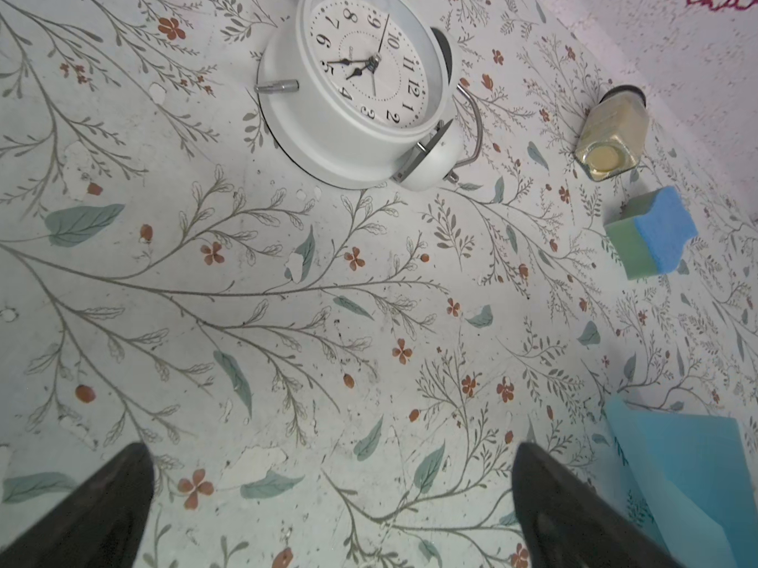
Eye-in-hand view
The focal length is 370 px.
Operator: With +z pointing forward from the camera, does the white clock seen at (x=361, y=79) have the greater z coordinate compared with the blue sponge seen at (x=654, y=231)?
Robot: no
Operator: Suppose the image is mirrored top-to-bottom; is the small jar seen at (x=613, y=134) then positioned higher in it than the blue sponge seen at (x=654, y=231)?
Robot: no
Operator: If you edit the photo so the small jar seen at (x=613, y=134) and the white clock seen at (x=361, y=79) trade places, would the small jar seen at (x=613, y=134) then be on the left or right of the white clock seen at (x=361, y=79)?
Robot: left
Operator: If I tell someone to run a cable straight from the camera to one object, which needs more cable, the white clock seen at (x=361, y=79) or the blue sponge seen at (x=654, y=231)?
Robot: the blue sponge
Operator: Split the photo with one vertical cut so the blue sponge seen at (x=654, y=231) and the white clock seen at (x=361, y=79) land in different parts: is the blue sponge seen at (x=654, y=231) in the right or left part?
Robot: right
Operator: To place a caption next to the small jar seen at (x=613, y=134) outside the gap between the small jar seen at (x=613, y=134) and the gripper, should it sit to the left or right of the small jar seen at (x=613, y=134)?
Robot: right
